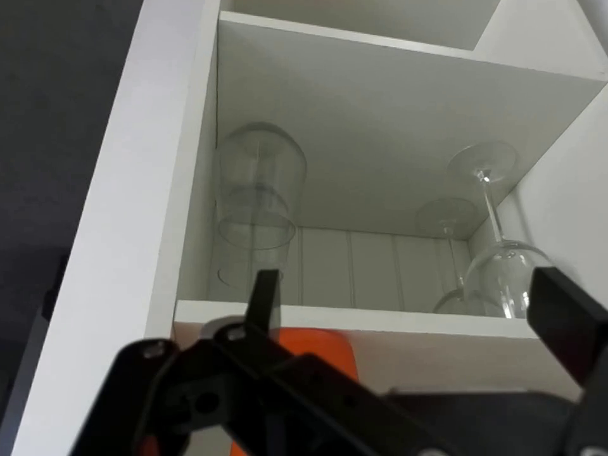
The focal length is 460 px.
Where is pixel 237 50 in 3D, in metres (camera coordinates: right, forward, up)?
(-0.055, 0.390, 0.148)

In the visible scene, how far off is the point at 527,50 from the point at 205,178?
43.1 cm

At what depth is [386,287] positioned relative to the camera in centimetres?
58.4

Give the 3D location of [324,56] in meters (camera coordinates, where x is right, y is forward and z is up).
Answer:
(0.018, 0.395, 0.146)

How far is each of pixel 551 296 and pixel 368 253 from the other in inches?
18.31

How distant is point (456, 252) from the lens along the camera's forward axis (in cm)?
62.2

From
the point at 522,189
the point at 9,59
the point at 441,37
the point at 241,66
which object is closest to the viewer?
the point at 241,66

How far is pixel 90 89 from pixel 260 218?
1791 mm

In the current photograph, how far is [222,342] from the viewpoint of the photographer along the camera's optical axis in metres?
0.112

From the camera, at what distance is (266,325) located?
0.126 metres

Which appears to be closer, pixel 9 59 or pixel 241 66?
pixel 241 66

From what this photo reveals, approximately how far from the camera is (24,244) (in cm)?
288.3

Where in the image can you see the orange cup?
(324, 348)

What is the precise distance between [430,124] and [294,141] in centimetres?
13.6

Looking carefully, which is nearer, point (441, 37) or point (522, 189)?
point (522, 189)

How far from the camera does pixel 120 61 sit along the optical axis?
1.803 meters

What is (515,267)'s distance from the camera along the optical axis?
415mm

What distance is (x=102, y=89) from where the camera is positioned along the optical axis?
1906 millimetres
